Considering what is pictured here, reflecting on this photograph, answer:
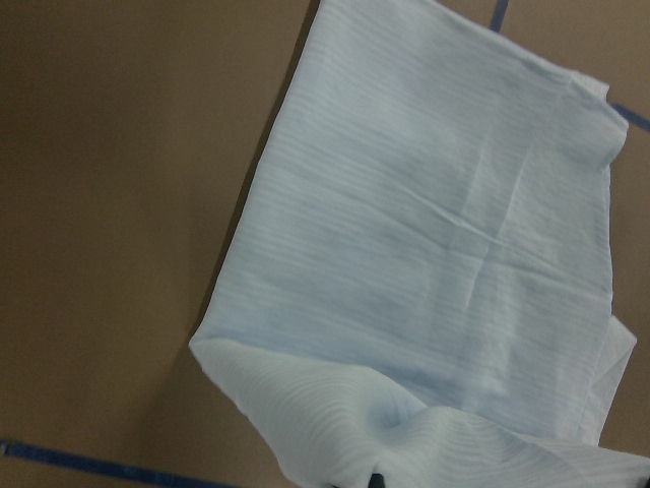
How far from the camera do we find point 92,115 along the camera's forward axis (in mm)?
314

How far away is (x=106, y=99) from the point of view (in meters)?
0.316

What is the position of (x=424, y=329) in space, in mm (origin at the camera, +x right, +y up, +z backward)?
(75, -63, -361)

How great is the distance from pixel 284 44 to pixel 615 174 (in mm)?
307

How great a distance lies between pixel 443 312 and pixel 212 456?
20.1cm

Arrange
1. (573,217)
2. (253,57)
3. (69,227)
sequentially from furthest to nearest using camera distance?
1. (573,217)
2. (253,57)
3. (69,227)

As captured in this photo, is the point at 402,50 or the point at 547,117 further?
the point at 547,117

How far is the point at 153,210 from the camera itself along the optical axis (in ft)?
1.070

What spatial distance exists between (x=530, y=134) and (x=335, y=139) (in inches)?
6.55

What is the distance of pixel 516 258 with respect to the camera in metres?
0.382

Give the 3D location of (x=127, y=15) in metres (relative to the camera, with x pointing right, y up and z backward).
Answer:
(-0.133, 0.156, -0.317)

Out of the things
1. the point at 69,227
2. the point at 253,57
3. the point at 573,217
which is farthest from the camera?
the point at 573,217

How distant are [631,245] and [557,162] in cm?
11.0

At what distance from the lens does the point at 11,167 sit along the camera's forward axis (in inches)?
11.96

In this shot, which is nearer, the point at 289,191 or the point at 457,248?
the point at 289,191

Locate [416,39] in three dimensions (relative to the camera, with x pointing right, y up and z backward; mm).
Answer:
(70, 159, -362)

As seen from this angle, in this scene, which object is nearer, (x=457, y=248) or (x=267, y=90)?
(x=267, y=90)

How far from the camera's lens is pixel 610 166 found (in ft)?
1.361

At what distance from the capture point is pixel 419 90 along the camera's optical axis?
1.187 ft

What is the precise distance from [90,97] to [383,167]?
207mm

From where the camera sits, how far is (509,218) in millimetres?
379

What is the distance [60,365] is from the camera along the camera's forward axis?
31.6 cm

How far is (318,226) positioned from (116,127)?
152 millimetres
